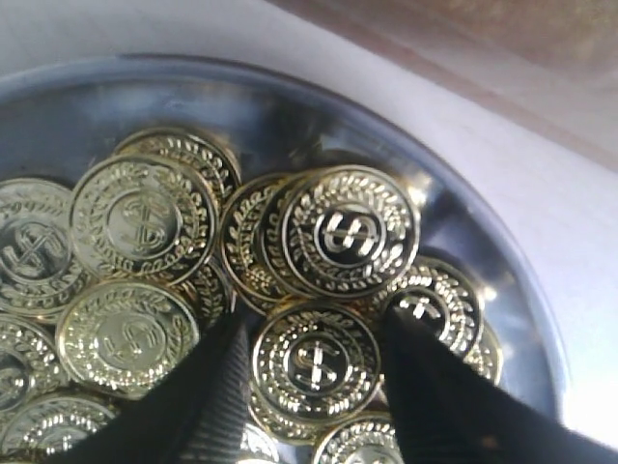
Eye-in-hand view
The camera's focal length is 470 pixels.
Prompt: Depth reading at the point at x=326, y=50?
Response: About 12.0 centimetres

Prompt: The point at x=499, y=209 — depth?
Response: About 13.0 centimetres

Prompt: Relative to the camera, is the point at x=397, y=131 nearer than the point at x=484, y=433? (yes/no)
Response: No

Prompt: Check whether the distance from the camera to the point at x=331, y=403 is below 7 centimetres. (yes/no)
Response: No

